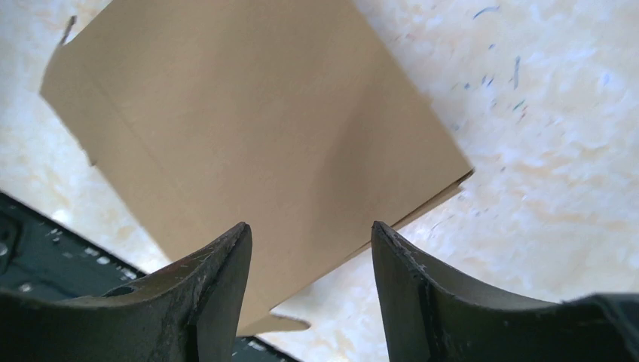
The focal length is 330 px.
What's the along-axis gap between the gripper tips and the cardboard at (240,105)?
About 111 millimeters, forward only.
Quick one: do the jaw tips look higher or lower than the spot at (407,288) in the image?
The jaw tips are higher in the image.
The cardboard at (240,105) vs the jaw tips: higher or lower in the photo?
The cardboard at (240,105) is higher in the photo.
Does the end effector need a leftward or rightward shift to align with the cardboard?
I'd say left.
